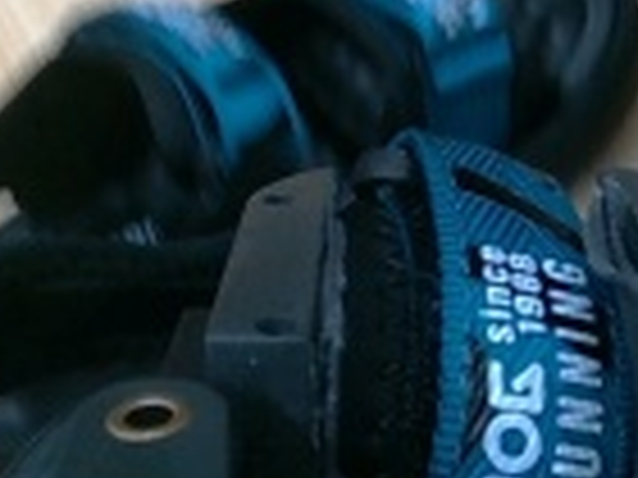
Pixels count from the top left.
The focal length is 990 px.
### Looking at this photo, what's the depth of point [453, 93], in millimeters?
Approx. 198mm

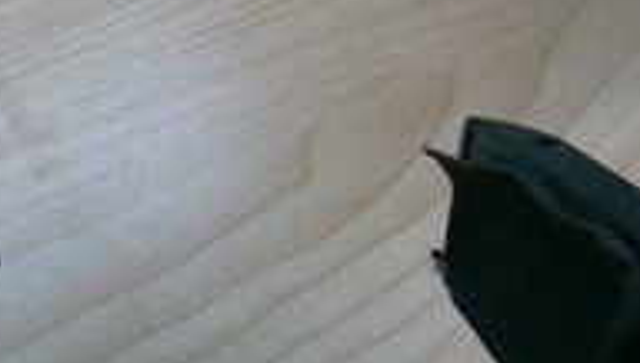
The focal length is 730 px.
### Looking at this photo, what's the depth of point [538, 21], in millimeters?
Approx. 246mm

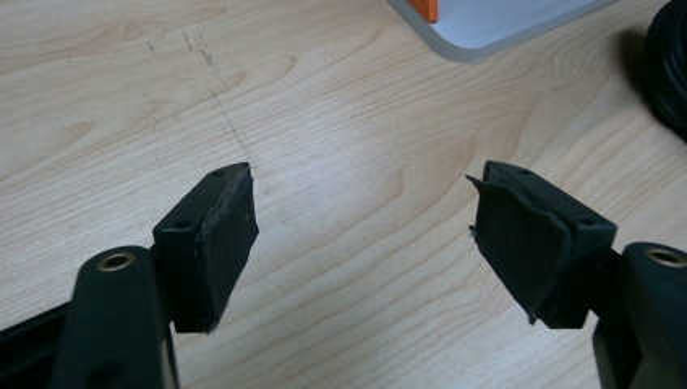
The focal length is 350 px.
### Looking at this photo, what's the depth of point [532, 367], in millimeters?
Approx. 154mm

